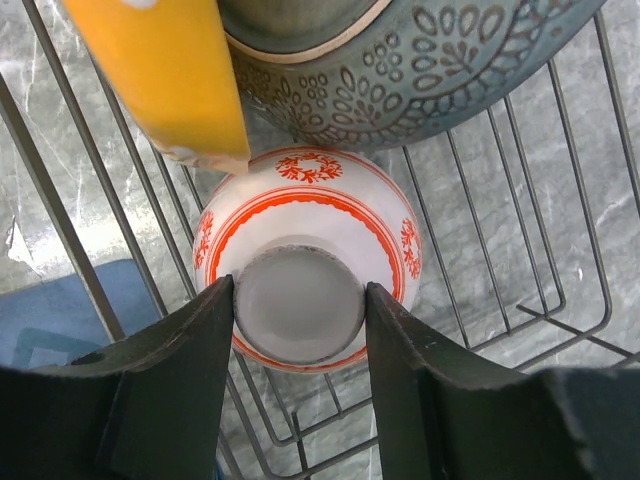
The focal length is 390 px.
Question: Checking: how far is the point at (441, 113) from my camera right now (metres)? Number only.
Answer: 0.13

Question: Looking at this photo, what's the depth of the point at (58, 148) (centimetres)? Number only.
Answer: 21

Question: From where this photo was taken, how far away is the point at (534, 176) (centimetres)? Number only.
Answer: 28

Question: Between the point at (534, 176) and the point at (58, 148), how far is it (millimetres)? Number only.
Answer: 301

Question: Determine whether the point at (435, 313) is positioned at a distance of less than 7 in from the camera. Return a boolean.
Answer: false

